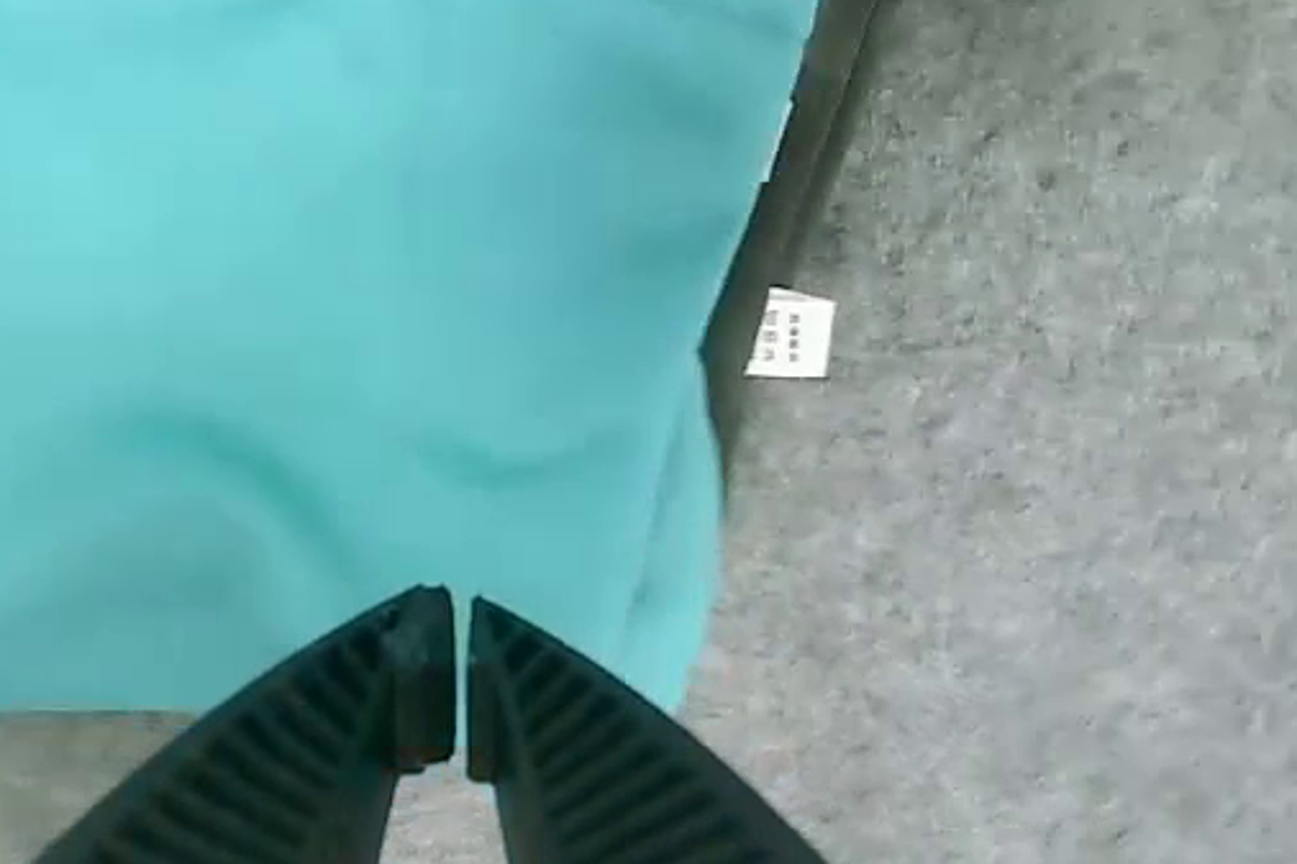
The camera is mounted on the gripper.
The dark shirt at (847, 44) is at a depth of 19 cm.
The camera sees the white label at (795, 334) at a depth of 20 cm.
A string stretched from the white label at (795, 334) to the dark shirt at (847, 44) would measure 5 cm.
